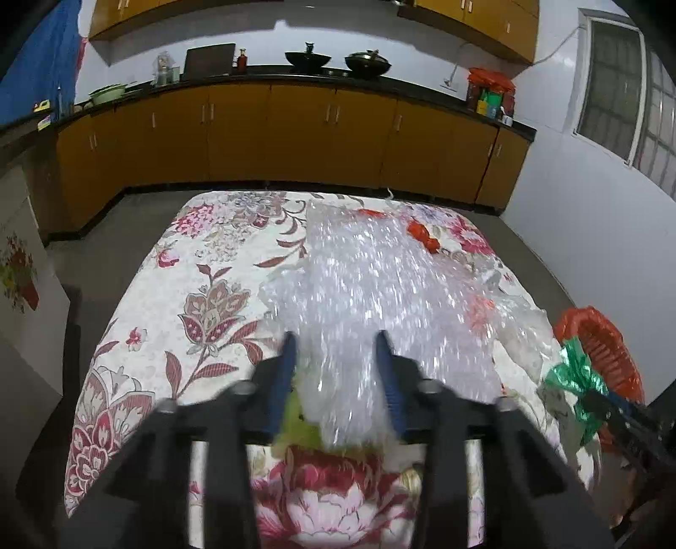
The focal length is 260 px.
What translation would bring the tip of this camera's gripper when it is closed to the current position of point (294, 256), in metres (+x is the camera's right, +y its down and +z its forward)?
(-0.052, -0.059, 0.189)

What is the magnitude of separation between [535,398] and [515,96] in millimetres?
2523

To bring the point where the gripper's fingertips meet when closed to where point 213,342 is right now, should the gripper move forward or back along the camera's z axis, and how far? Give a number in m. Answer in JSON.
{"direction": "forward", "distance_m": 0.081}

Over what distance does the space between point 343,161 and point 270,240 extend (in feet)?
4.550

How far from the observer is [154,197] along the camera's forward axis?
1420 mm

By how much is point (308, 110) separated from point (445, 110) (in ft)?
2.864

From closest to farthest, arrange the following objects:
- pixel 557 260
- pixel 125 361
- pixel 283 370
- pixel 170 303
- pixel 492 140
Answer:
pixel 283 370, pixel 125 361, pixel 170 303, pixel 557 260, pixel 492 140

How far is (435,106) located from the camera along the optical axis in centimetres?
130.5

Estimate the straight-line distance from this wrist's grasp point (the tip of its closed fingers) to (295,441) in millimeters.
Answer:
96

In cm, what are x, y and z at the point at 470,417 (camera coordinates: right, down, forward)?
(4.0, 4.3, 6.2)

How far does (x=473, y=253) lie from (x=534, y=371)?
0.736 feet

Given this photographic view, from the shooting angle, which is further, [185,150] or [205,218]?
[185,150]

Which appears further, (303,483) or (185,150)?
(185,150)

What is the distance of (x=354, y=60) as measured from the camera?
1256 millimetres

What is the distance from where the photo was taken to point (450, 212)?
488 millimetres

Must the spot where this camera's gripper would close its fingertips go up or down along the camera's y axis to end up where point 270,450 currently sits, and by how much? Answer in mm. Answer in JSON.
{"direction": "down", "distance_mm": 90}

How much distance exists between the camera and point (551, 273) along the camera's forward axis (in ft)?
4.522

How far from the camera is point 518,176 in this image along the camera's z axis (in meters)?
1.642

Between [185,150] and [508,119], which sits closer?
[185,150]

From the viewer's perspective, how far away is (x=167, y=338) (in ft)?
0.667

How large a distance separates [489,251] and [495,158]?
1.693 m

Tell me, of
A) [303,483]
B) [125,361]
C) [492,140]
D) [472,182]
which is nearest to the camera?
[303,483]

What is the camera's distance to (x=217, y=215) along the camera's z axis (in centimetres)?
36.9

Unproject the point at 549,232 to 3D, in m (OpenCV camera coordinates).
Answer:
(1.541, -0.317, 1.390)

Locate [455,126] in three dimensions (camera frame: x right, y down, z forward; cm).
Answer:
(79.8, -99.8, 139.8)

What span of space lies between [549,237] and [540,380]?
71.10 inches

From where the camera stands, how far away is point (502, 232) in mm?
1702
